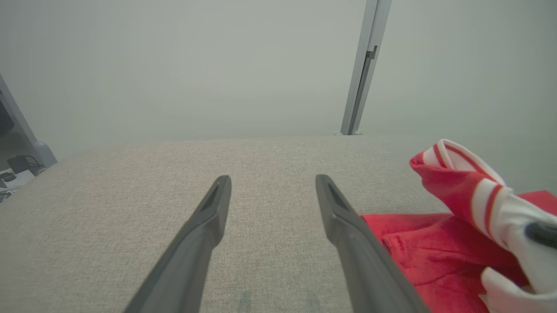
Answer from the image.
Operator: Is the garment located at (434, 244) further away from the camera than the spot at (238, 86)?
Robot: No.
Operator: Is the spot at (367, 263) further away from the camera than the spot at (431, 209)?
Robot: No.
Operator: Is the spot at (173, 72) further away from the camera than the spot at (253, 137)?
Robot: No.
Operator: Is the metal post located at (364, 69) further away from the camera than the spot at (458, 171)?
Robot: Yes.
Operator: Judge whether the spot at (73, 48) lies more than 1000 millimetres away from the camera.
Robot: No.
Operator: How far is the metal post located at (364, 69) from the spot at (458, 171)?
Robot: 593 millimetres.
Operator: Can you estimate how far the spot at (367, 263) is from the garment located at (434, 244)?
Robot: 137 millimetres.
